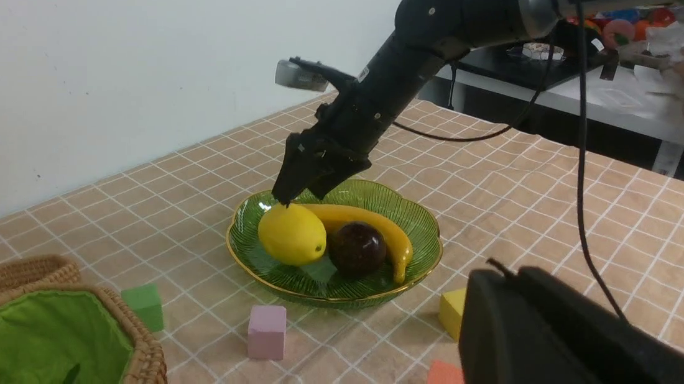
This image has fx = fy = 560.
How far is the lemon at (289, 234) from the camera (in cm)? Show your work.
Physical span: about 7.5 cm
Opposite edges: (258, 234), (326, 234)
Apparent span = 326 - 258 = 68 px
Distance = focal length * physical span / apparent span = 560 * 7.5 / 68 = 61.8 cm
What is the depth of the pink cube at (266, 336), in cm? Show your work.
Physical span: about 4.7 cm
Opposite edges: (265, 359), (268, 306)
Apparent span = sqrt((268 - 265)^2 + (359 - 306)^2) = 53 px
Distance = focal length * physical span / apparent span = 560 * 4.7 / 53 = 49.7 cm
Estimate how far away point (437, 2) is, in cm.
46.9
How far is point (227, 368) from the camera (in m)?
0.510
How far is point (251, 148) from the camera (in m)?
0.914
